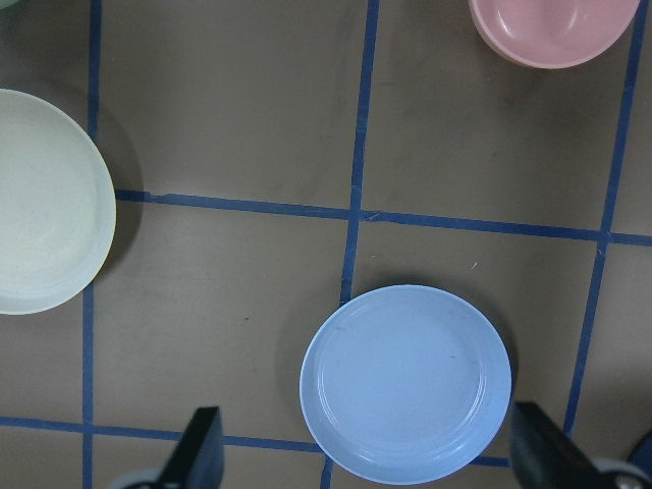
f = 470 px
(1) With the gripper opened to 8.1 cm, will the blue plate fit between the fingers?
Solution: No
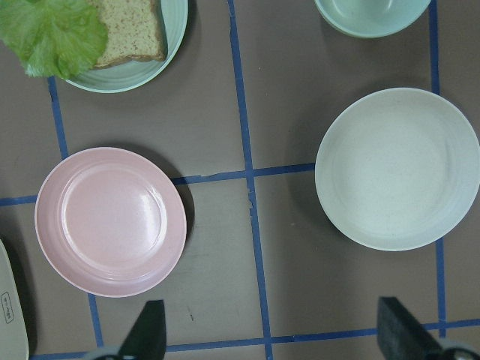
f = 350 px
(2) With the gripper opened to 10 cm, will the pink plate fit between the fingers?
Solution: No
